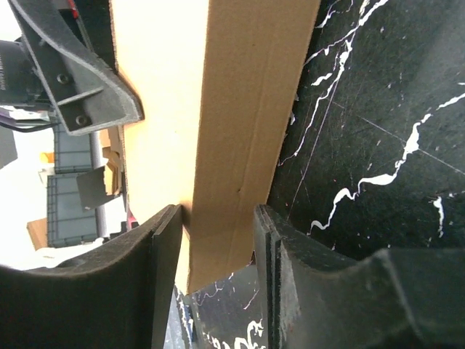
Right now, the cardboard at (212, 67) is 73 mm from the gripper tips.
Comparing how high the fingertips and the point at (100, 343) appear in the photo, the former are higher.
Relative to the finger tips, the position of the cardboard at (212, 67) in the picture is higher.
